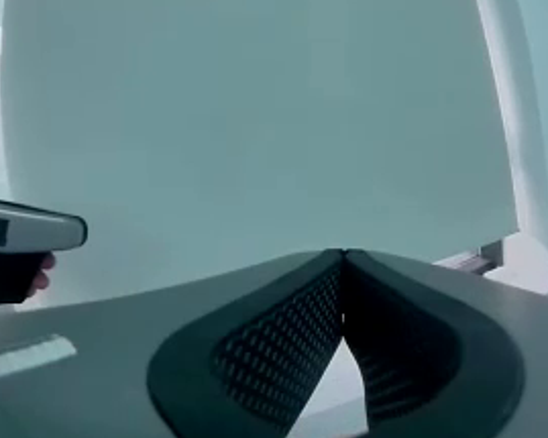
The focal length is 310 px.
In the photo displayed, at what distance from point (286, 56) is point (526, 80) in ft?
2.87

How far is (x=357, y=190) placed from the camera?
924 mm

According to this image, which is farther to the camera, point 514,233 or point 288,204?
point 514,233

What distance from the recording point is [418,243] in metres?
0.99

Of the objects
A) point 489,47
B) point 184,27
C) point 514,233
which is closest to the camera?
point 184,27

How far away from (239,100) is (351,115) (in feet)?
1.11

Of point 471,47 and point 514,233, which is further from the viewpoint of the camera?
point 514,233

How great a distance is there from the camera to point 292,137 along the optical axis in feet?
2.85

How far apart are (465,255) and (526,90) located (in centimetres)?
82.3

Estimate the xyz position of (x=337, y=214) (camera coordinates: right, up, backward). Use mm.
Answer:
(188, 8, -936)

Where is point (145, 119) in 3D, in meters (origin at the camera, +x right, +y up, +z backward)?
(-0.367, 0.255, -0.825)

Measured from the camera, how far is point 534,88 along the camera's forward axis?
2.483ft

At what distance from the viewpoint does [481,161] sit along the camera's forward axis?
3.129 ft

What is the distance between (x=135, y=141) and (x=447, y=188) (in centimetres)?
99.2

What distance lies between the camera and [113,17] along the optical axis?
2.416ft

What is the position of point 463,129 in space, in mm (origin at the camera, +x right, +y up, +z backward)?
(665, 280, -917)

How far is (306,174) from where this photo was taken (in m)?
0.90

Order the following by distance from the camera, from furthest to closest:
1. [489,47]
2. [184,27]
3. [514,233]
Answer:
1. [514,233]
2. [489,47]
3. [184,27]

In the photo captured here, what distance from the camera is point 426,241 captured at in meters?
0.99

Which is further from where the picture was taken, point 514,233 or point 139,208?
point 514,233

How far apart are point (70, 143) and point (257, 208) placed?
0.57 m

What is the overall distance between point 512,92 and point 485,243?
592 mm

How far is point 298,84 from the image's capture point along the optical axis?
0.83 meters
